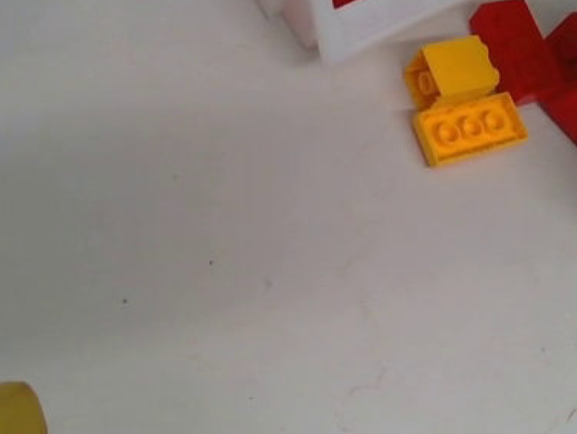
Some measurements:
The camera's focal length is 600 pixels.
camera-to-tray at (378,8) distance	0.316 meters
point (410,226) distance to camera	0.328 meters
point (72,22) camera depth	0.326 meters
depth of point (164,417)	0.282 meters
point (366,42) depth value	0.318 meters
farthest of point (184,382) and point (563,243)	point (563,243)
